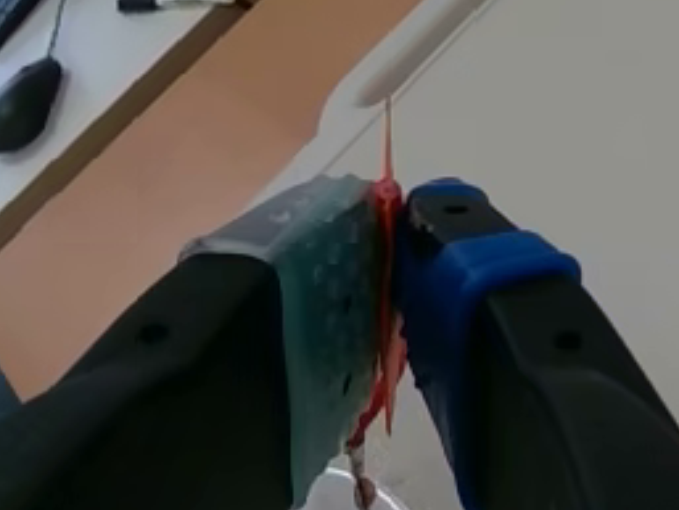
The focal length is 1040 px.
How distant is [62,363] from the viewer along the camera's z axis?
75.5 cm

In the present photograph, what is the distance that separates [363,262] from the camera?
12.4cm

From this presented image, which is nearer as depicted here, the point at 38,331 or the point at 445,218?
the point at 445,218

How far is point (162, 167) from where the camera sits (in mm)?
819

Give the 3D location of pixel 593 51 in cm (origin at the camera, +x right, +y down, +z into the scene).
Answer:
(9.1, -7.3, 36.0)

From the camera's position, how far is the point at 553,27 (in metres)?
0.376

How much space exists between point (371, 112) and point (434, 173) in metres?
0.046

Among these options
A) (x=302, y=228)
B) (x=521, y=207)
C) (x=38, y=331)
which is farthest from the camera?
(x=38, y=331)

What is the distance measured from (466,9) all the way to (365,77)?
0.161ft

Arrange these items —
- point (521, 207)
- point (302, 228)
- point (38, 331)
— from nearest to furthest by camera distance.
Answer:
point (302, 228), point (521, 207), point (38, 331)

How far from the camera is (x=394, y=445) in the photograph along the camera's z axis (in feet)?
1.043

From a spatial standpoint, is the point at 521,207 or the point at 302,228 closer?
the point at 302,228

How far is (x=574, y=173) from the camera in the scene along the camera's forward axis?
1.106 ft

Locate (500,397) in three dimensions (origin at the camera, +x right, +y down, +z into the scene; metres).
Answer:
(0.015, 0.013, 0.096)

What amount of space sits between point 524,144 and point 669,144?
0.052 m

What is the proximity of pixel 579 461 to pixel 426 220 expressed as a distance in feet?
0.155

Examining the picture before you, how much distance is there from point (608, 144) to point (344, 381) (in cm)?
23.6

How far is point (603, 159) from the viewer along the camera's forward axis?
0.334m

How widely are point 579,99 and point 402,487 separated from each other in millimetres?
145

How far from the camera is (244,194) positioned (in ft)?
2.469

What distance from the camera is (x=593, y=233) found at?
322 mm

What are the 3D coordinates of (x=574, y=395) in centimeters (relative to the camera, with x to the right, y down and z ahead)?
(1.9, 1.1, 8.1)
